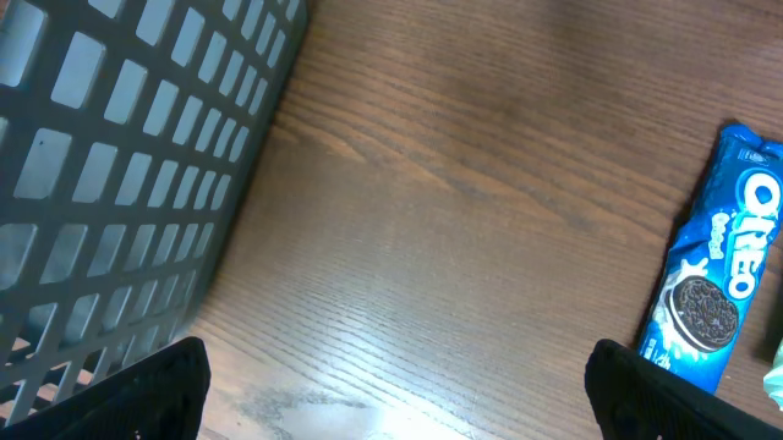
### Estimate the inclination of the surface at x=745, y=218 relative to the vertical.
roughly 74°

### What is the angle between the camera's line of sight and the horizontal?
roughly 82°

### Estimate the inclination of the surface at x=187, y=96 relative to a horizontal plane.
roughly 85°

